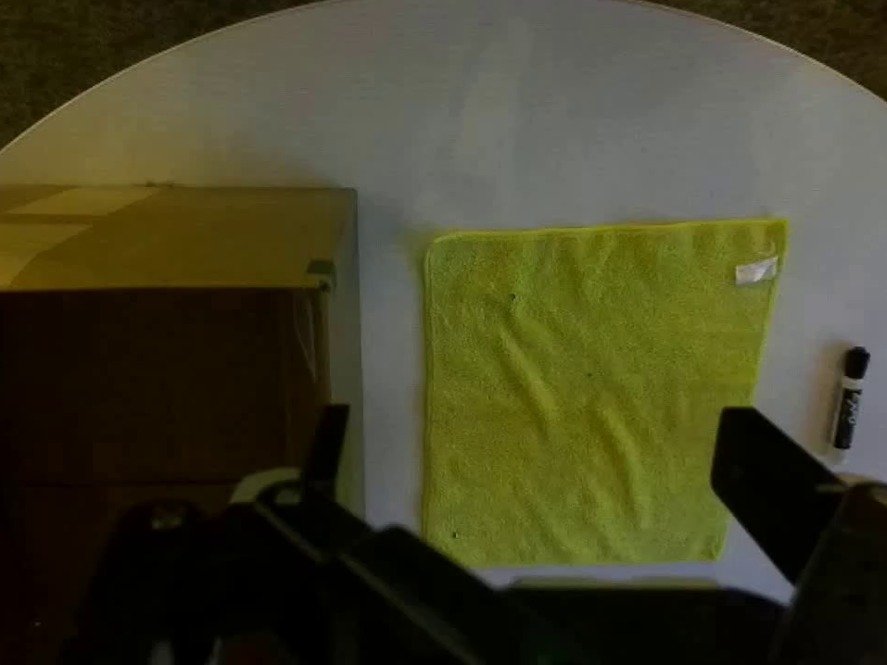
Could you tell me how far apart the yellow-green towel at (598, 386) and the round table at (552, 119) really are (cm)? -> 24.9 centimeters
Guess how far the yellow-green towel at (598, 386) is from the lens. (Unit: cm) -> 64.0 centimeters
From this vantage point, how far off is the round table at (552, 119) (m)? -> 0.548 meters
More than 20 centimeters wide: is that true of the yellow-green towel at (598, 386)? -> Yes
